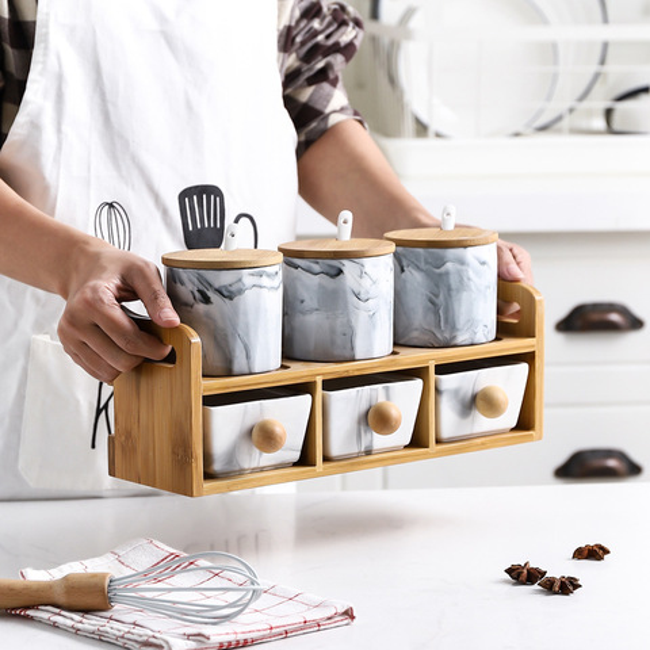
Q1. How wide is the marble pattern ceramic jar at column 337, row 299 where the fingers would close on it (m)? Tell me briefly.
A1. Close to 0.08 m.

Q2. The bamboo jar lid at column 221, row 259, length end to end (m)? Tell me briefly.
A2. Around 0.09 m long.

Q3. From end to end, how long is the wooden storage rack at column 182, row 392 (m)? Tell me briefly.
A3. About 0.33 m.

